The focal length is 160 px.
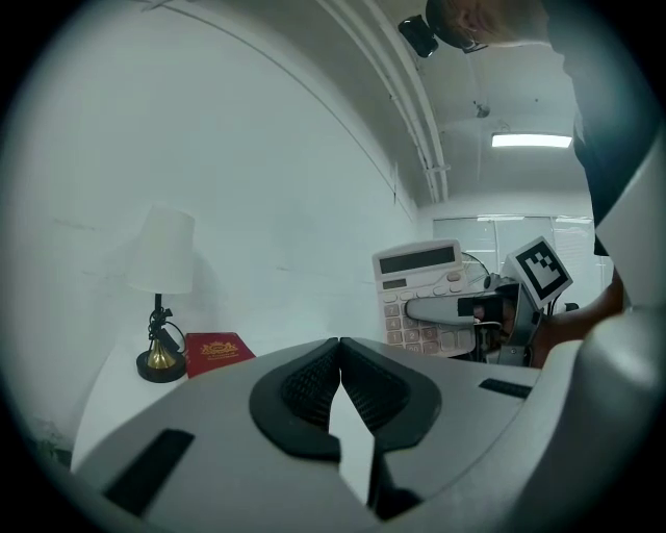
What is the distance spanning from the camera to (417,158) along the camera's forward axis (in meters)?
2.104

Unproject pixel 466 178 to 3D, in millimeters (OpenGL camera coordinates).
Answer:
(2361, 1560, -2115)

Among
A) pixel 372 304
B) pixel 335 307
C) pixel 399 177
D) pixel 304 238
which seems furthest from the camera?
pixel 399 177

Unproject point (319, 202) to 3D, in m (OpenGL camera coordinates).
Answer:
(-0.079, 0.330, -0.789)

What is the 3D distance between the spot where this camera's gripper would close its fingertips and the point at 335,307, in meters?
0.808

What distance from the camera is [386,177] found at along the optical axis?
1.500 meters

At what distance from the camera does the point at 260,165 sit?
529 millimetres

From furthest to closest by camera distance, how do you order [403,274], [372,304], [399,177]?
[399,177] → [372,304] → [403,274]

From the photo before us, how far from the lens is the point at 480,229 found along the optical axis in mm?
1959

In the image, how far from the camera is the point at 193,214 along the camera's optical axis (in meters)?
0.371

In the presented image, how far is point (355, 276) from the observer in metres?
1.047

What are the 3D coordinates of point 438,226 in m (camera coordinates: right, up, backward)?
(1.791, 0.674, -2.396)

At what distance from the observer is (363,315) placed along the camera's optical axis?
1.149 m

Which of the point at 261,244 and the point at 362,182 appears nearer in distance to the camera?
the point at 261,244

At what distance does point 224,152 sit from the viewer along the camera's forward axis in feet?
1.361

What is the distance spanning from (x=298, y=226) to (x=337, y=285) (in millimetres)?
409

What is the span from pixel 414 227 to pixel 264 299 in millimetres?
2497

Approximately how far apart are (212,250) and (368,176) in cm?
123.9

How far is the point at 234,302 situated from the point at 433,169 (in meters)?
2.522

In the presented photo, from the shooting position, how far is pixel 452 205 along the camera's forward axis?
227.1 cm

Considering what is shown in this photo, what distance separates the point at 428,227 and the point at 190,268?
301.5cm

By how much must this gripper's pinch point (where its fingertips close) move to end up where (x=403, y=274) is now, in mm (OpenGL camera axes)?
(73, 43, -68)

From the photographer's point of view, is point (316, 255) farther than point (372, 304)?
No

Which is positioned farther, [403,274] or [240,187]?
[240,187]

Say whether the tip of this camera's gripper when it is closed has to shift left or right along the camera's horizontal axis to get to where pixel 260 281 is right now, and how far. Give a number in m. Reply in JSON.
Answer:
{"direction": "left", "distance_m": 0.290}

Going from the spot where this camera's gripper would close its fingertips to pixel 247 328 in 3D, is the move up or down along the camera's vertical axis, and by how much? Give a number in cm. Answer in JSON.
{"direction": "down", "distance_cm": 18.1}

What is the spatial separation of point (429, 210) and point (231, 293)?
3.081m
